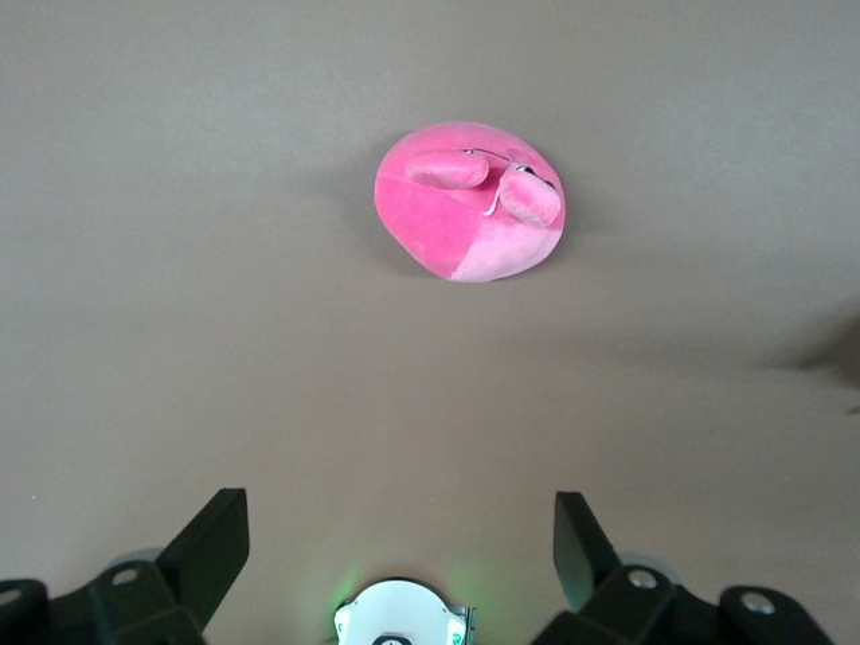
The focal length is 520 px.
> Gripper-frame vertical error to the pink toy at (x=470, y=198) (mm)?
The gripper should go 146 mm up.
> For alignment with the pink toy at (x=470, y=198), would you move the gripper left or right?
Right for the pink toy at (x=470, y=198).
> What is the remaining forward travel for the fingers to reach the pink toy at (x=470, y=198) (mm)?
280 mm forward.
